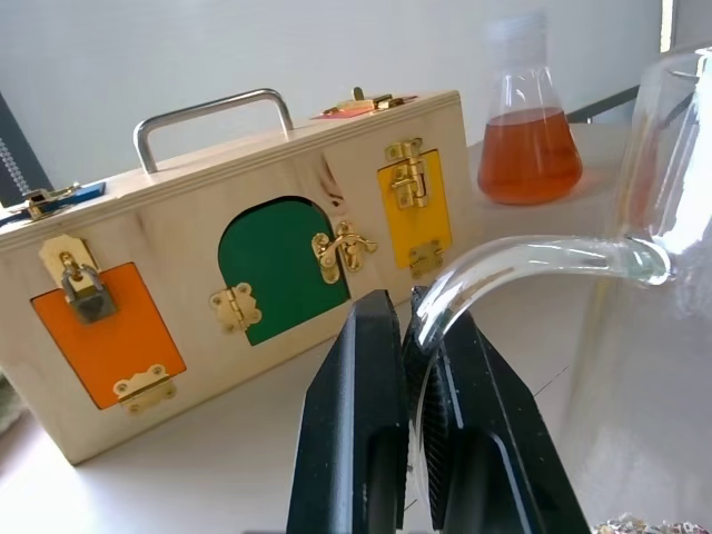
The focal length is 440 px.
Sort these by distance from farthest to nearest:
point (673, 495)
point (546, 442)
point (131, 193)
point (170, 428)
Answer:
point (170, 428), point (131, 193), point (673, 495), point (546, 442)

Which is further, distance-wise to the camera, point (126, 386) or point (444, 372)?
point (126, 386)

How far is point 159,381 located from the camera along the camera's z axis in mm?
247

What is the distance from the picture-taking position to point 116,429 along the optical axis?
0.24 metres

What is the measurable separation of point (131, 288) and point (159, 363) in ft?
0.15

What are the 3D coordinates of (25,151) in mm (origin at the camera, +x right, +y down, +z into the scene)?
(-361, -129, 473)

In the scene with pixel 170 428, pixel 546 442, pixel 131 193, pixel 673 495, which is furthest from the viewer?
pixel 170 428

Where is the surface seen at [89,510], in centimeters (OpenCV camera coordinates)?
(-13.1, 11.8, 21.3)

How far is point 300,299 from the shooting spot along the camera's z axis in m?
0.27

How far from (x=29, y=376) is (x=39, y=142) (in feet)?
1.17

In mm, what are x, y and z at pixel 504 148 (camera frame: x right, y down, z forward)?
(139, -113, 409)

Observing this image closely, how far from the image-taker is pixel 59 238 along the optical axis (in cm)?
20.3

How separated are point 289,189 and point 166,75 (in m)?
0.37

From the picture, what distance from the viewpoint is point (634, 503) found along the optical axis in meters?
0.14

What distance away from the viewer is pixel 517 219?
401 mm

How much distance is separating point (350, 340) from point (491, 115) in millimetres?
400

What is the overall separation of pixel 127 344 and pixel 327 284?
118 mm

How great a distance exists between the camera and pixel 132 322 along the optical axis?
0.753ft

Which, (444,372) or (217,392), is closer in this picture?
(444,372)

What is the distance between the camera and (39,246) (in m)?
0.20

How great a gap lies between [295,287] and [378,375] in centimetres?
20.9

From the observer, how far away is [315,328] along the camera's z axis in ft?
0.94

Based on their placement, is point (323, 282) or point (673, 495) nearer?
point (673, 495)
